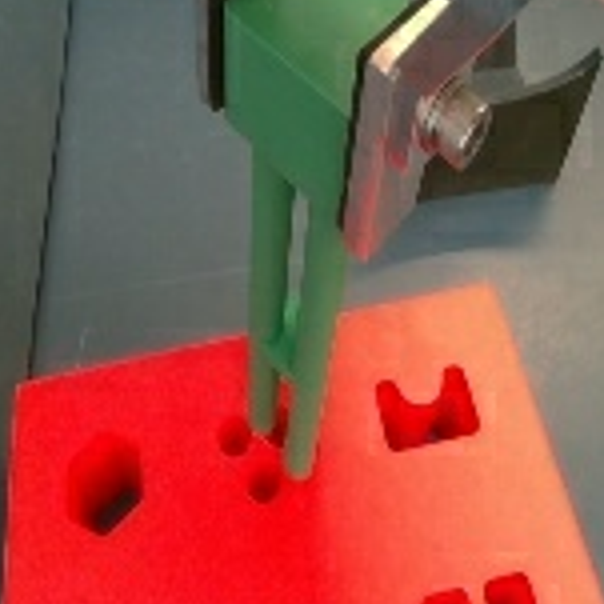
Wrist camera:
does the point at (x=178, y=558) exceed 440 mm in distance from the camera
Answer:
no
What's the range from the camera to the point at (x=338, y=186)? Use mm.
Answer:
136
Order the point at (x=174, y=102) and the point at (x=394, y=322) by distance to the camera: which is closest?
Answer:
point at (x=394, y=322)
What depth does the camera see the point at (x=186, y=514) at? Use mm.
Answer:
258
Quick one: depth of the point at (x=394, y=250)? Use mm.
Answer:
383
